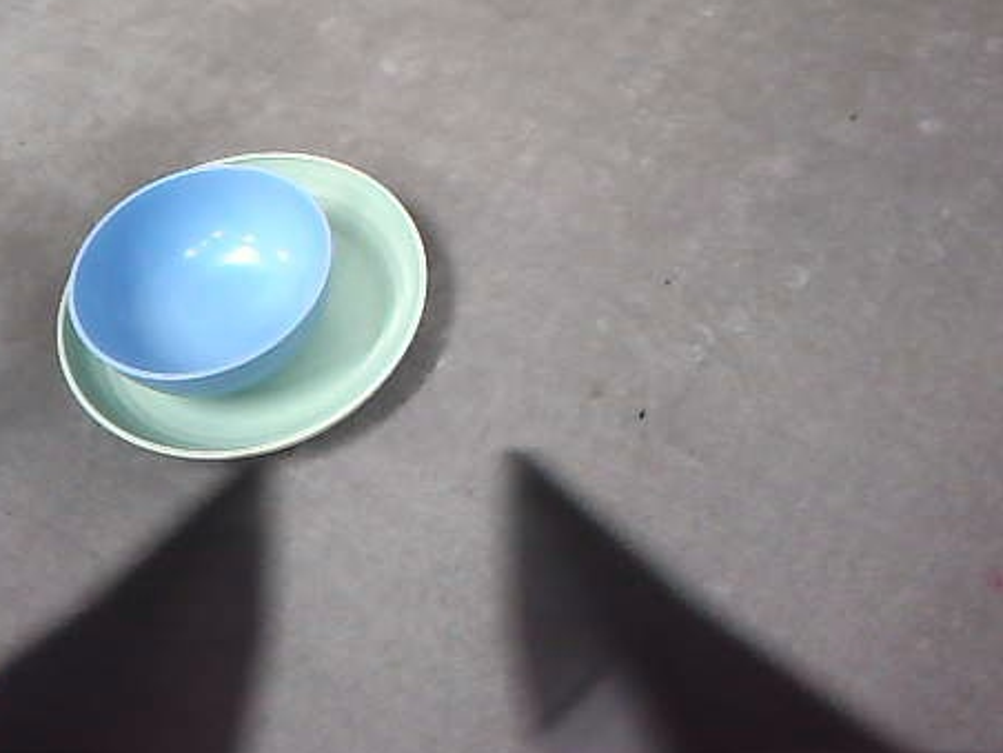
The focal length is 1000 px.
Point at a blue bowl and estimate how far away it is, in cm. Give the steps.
Location: (203, 274)
Edge pixels: (72, 279), (325, 279)
Span in pixels = 325 - 72 = 253 px
Real span ≈ 12.9 cm
Depth = focal length · real span / span in pixels = 1000 · 12.9 / 253 = 51.0 cm
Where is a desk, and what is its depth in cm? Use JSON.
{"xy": [653, 118], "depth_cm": 60.8}
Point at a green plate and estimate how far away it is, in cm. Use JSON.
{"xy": [369, 303], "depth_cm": 54.0}
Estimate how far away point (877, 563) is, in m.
0.43
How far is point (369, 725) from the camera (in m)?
0.42
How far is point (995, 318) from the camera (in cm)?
49.7
